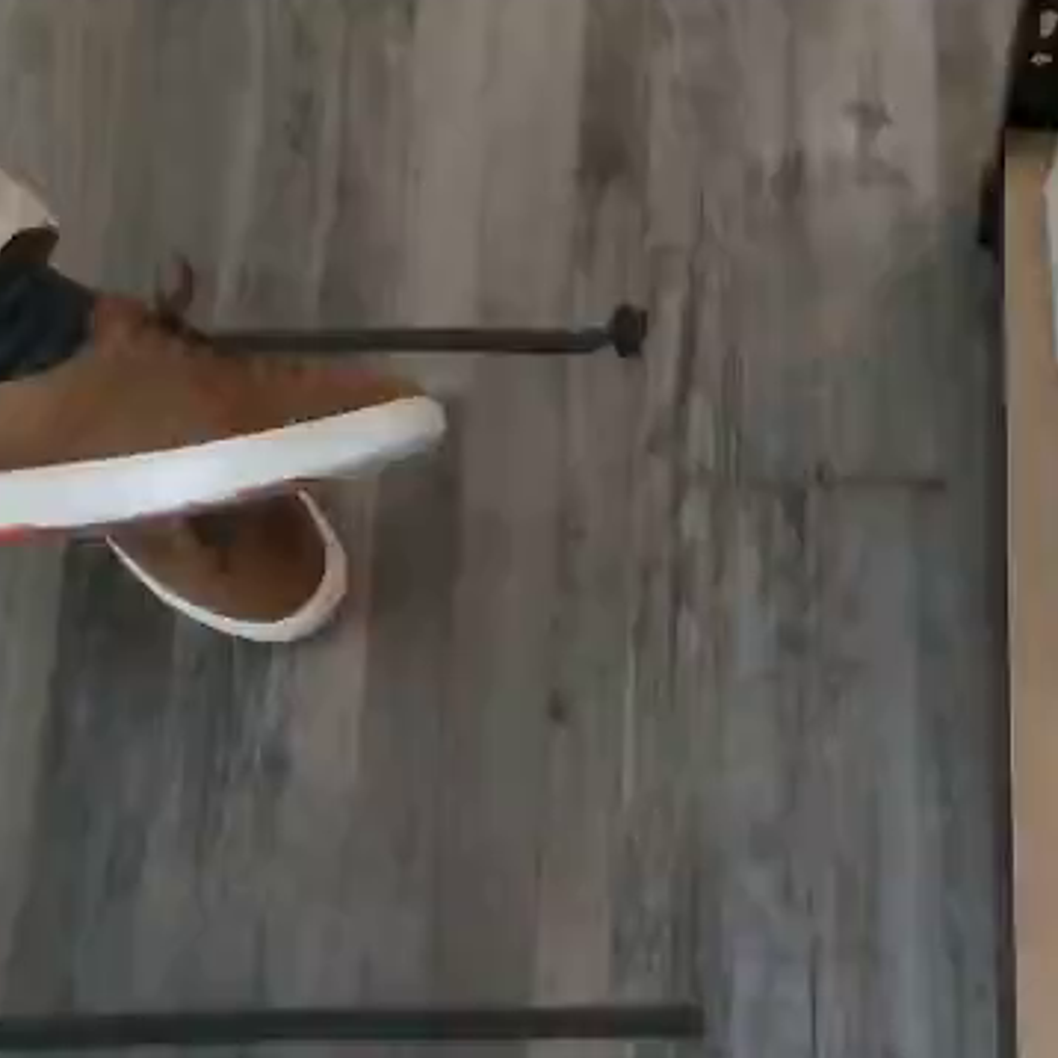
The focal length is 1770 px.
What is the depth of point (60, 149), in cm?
126.3
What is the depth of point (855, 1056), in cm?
101.8
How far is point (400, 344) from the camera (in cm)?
119.1
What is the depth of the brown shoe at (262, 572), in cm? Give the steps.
Physical size ≈ 11.5 cm
Opposite edges: (157, 595), (345, 555)
Apparent size = √((345 - 157)² + (595 - 555)²) = 192 px
Distance from the camera = focal length · physical size / apparent size = 1770 · 11.5 / 192 = 106.0 cm
